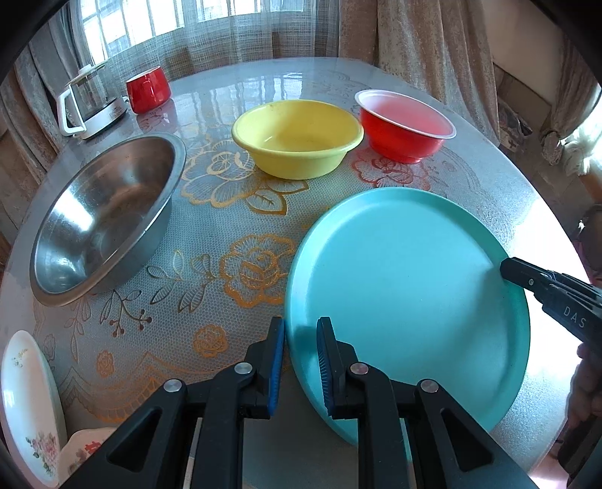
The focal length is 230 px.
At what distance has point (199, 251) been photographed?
159mm

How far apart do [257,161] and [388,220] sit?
0.118m

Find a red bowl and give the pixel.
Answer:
[405,126]

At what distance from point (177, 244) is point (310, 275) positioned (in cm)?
10.5

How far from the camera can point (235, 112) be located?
10.77 inches

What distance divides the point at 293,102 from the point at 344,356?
0.785 feet

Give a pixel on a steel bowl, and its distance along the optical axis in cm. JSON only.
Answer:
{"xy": [105, 218], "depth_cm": 17.1}

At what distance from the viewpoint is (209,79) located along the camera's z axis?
38.8 centimetres

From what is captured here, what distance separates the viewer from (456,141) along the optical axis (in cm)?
26.3

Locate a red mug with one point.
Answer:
(147, 88)

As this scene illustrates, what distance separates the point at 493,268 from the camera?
154mm

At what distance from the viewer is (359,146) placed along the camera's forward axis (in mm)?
227

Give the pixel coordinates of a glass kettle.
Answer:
(88, 102)

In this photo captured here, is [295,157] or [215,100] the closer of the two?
[295,157]

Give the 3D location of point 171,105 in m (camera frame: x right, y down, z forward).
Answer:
(-0.249, -0.304, 0.318)

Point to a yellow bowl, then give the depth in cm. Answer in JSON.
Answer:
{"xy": [297, 137], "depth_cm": 22.2}

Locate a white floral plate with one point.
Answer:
(26, 399)

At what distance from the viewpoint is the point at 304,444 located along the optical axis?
0.100m

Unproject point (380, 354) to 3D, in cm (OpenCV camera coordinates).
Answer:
(4.8, 5.5, 12.5)

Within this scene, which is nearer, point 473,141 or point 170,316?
point 170,316

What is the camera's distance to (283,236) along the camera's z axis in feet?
0.544

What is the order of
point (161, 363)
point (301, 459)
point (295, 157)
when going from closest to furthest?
point (301, 459) → point (161, 363) → point (295, 157)

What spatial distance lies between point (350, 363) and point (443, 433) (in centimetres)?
4.6
